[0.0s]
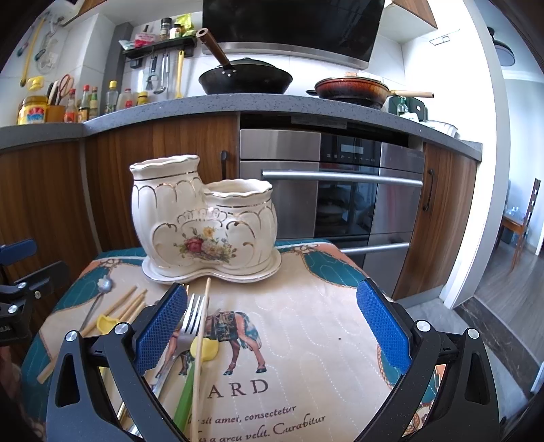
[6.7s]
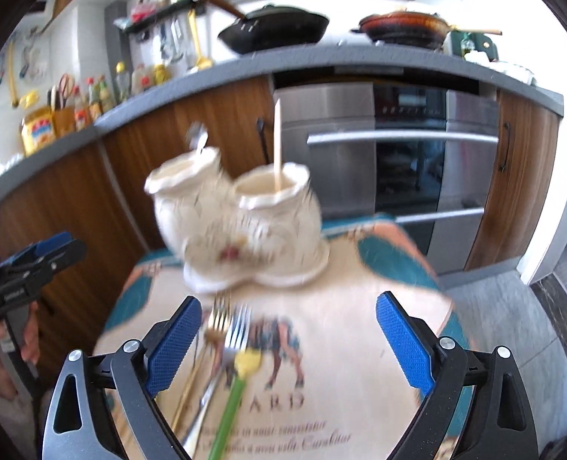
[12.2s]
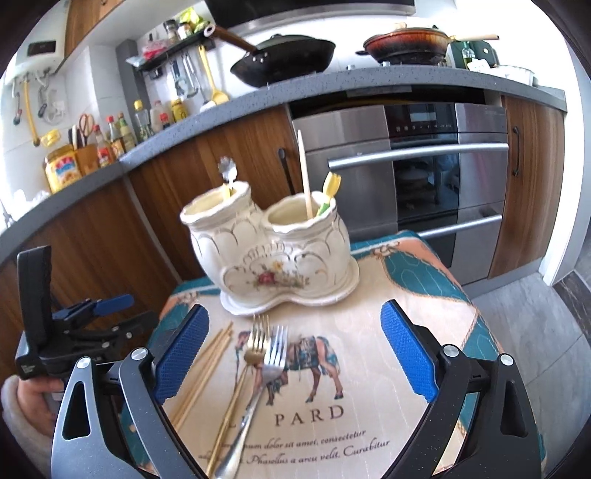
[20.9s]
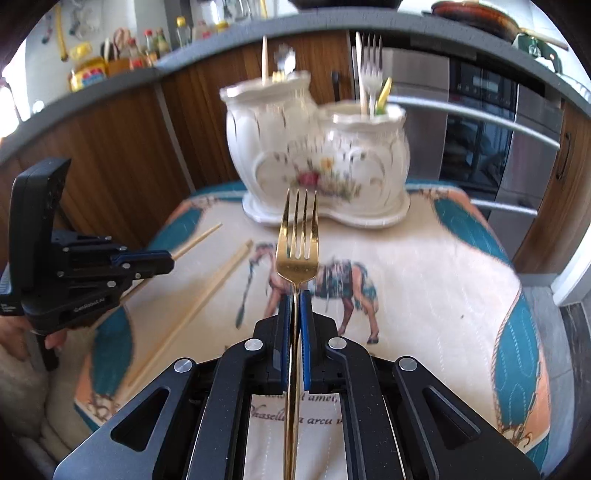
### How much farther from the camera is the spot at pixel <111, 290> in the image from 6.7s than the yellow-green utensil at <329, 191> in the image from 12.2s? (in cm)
23.2 cm

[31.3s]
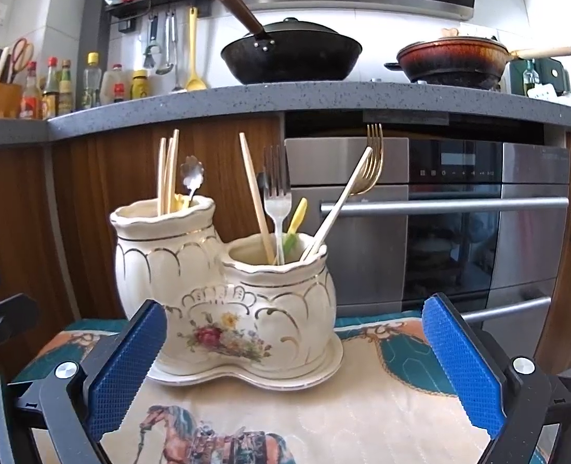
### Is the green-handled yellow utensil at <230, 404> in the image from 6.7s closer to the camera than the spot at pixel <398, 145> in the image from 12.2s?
Yes

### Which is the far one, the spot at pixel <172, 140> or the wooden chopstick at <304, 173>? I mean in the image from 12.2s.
The spot at pixel <172, 140>

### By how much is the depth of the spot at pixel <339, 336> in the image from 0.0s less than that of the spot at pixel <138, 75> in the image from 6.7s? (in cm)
51.4 cm

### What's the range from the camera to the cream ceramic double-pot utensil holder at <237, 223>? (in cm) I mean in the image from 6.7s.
21.4 cm

